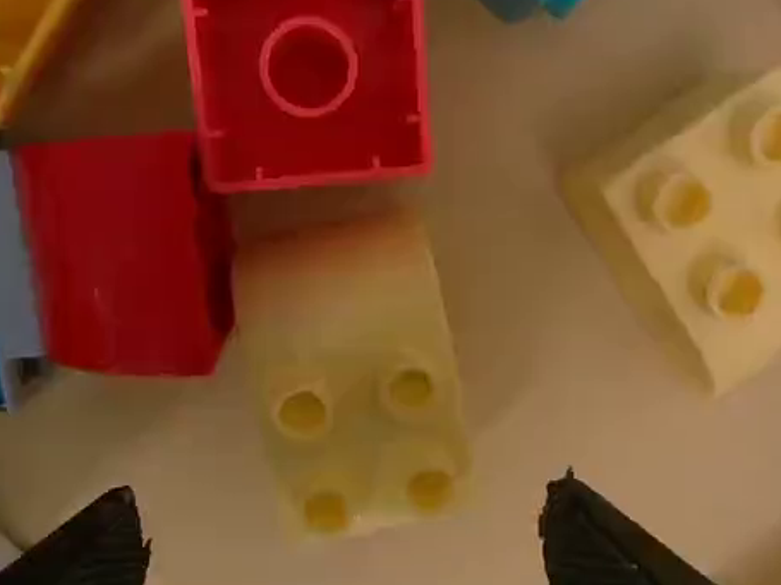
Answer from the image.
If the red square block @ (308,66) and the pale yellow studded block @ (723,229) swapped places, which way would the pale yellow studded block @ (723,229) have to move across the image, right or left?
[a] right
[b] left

b

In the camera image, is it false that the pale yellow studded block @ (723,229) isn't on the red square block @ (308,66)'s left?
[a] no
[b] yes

a

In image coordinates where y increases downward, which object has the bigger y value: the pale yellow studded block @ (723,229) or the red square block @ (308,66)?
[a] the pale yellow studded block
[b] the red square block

a

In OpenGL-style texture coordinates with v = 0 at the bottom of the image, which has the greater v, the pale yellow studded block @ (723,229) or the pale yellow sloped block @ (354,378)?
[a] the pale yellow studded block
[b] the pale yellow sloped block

a

